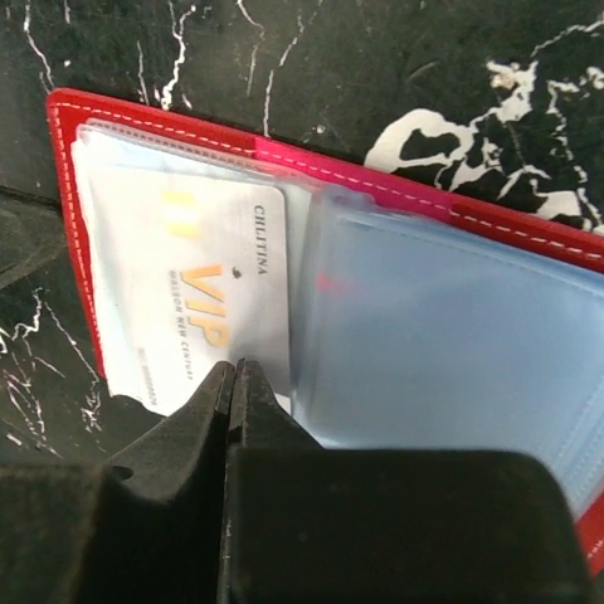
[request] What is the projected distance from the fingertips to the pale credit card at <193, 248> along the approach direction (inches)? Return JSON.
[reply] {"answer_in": 0.7}
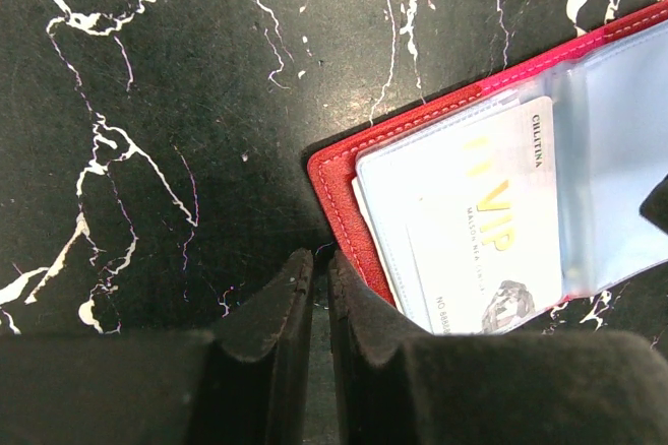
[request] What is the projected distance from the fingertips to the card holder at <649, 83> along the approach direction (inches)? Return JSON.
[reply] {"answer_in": 1.5}
